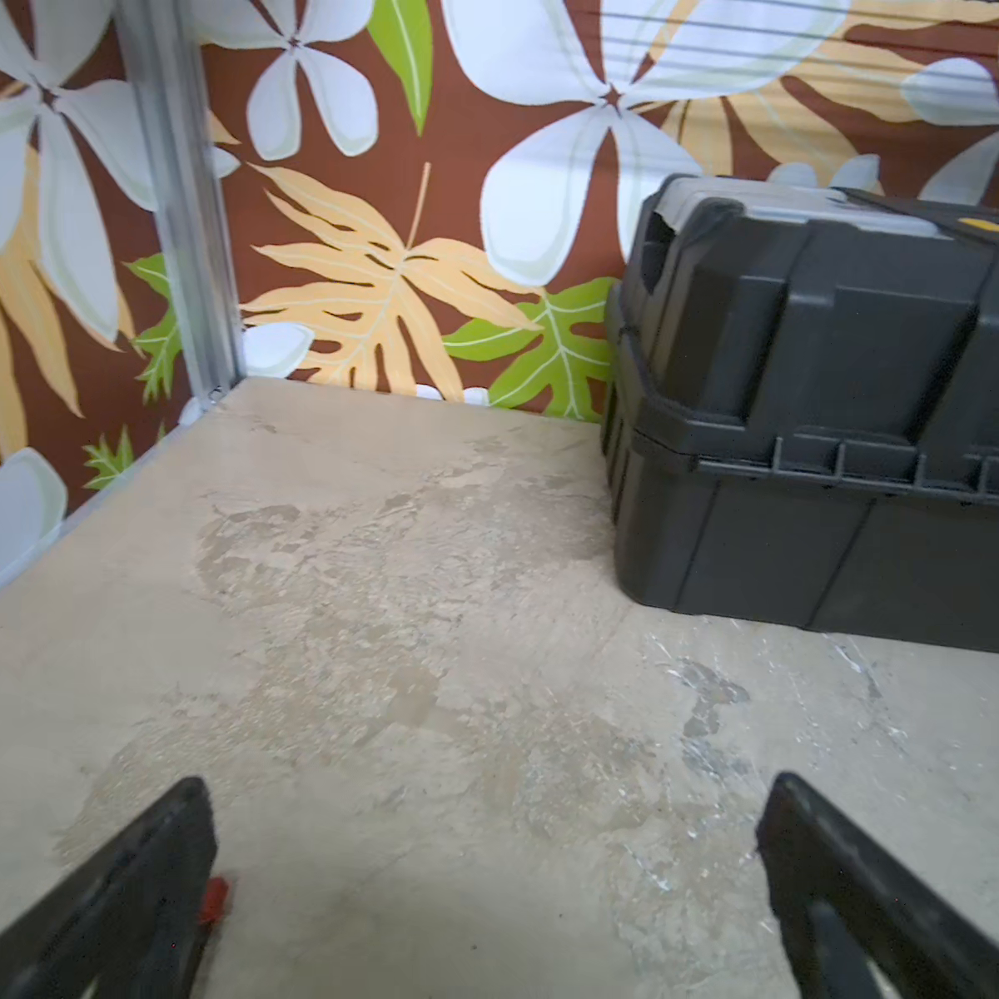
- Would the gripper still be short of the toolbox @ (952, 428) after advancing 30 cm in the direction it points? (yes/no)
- No
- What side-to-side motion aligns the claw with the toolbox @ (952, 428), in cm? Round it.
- Right: 18 cm
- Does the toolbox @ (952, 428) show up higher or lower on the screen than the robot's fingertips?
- Higher
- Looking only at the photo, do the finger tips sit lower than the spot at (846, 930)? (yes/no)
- No
